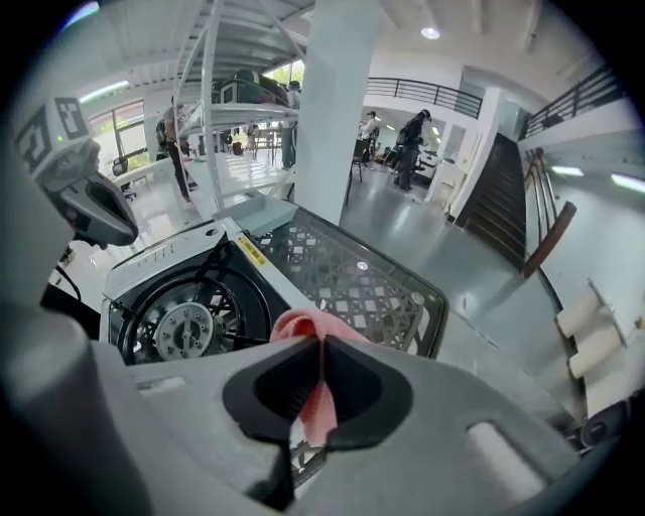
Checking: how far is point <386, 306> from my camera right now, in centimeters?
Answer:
27.3 centimeters.
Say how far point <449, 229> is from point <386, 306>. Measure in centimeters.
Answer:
216.7 centimeters.
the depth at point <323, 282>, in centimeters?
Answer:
30.7 centimeters.
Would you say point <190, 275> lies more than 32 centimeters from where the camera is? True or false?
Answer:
False.
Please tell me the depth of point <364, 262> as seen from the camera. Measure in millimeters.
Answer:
355 millimeters.
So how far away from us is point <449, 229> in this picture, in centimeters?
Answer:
169.2 centimeters.
